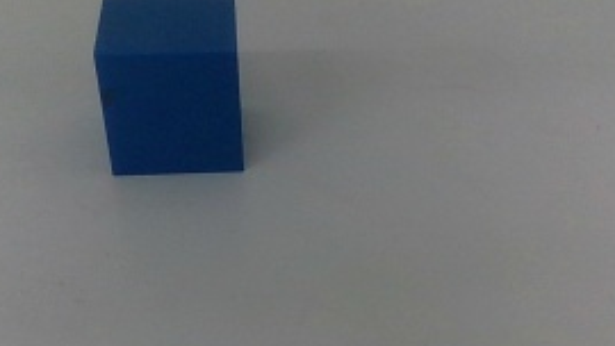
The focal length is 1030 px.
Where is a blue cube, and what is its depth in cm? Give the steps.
Location: (167, 33)
Opposite edges: (100, 86), (237, 78)
Span in pixels = sqrt((237 - 100)^2 + (86 - 78)^2) = 137 px
Actual span ≈ 4.9 cm
Depth = focal length * actual span / span in pixels = 1030 * 4.9 / 137 = 36.8 cm
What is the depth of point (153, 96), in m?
0.37
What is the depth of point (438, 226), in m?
0.37
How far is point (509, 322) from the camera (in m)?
0.33
